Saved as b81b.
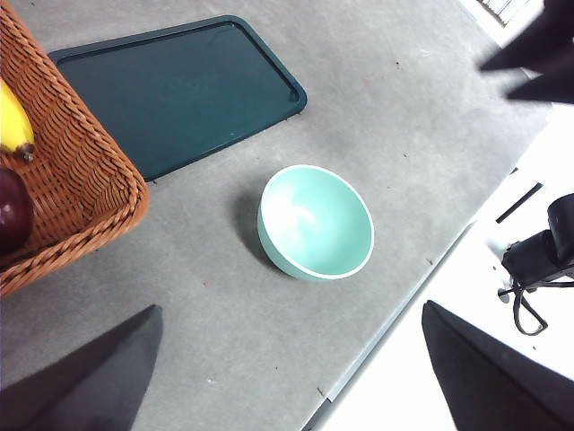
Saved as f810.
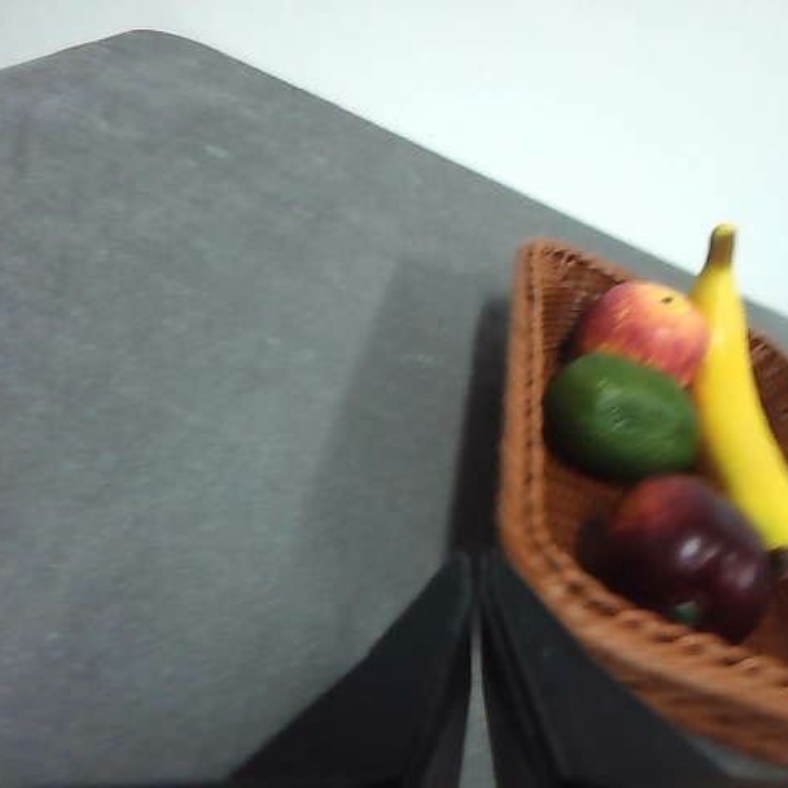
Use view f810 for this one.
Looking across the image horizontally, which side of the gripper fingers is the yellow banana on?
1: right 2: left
1

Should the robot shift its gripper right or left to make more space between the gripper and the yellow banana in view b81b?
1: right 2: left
1

